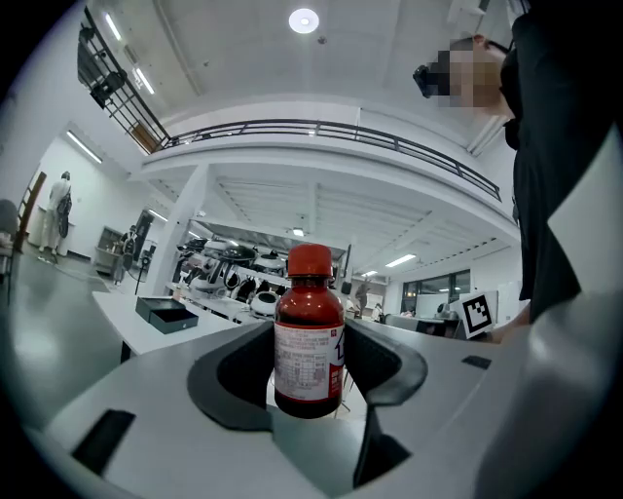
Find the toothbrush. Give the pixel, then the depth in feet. Toothbrush not visible
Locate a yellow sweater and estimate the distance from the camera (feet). Not in the image
